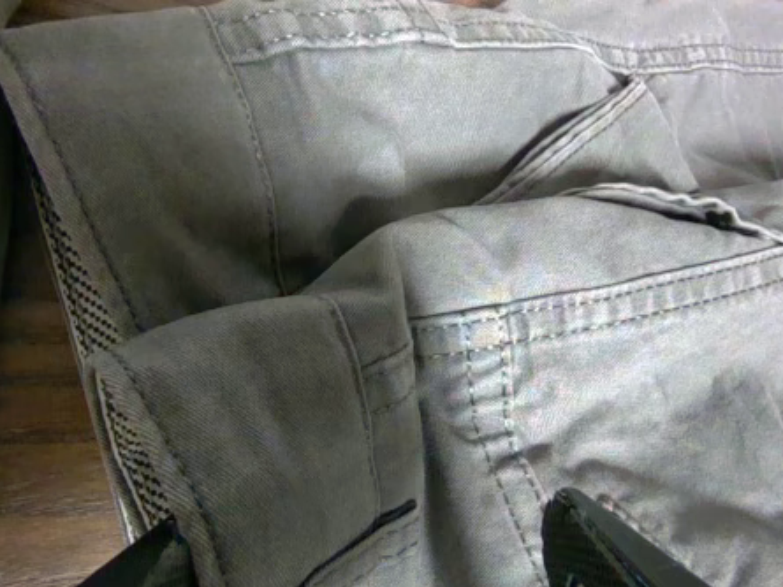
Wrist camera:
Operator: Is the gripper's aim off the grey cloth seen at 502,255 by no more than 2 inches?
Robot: Yes
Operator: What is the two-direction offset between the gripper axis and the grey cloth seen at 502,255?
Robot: 1.0 inches to the right and 1.1 inches up
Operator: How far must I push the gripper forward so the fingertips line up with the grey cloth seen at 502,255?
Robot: 2.1 inches
